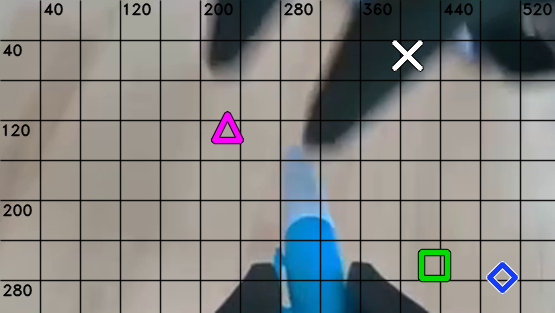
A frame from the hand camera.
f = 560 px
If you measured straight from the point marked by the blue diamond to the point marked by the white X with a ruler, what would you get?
approx 25 centimeters

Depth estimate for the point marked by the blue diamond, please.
Roughly 33 centimeters.

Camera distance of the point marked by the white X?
13 centimeters.

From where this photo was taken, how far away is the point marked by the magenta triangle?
26 centimeters from the camera.

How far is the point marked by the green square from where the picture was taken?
The camera is 30 centimeters from the point marked by the green square.

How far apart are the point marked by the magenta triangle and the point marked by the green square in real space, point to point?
Around 14 centimeters.

